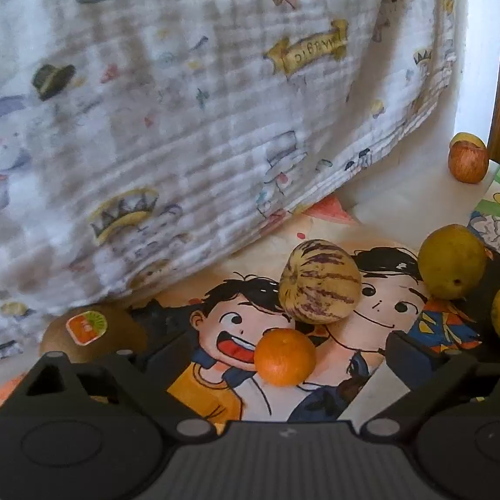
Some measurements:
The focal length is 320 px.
the striped fruit at (320, 278) width across: 5.0 centimetres
the orange at (284, 355) real width: 3.3 centimetres
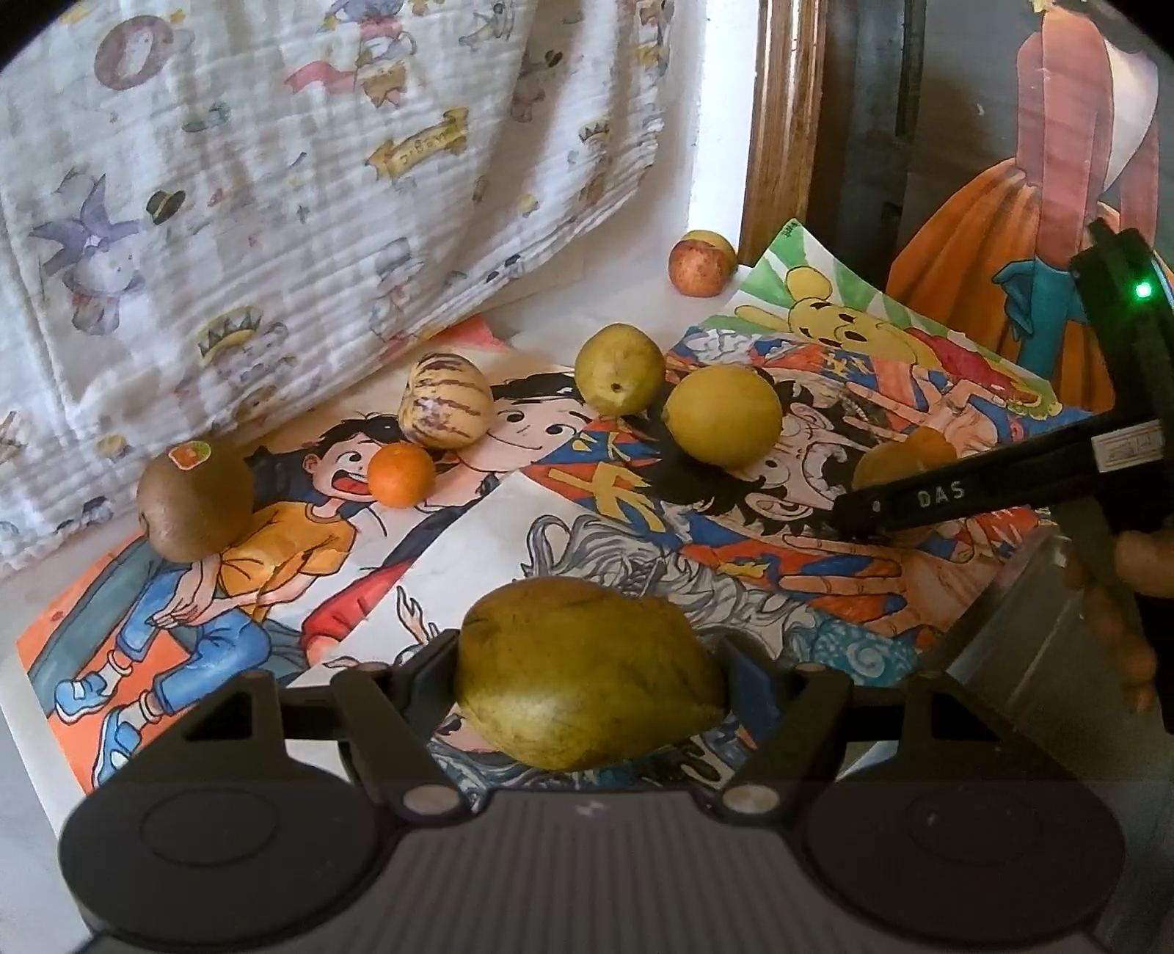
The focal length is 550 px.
the pale yellow fruit at (723, 415) width across: 5.9 centimetres
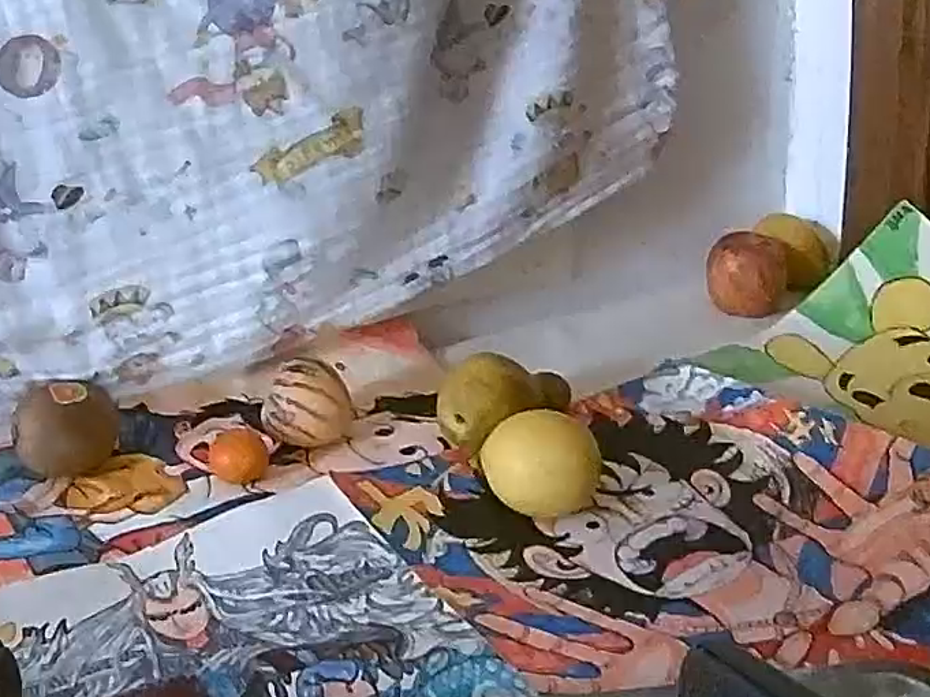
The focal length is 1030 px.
the striped tan melon at (310, 405) width across: 5.1 centimetres
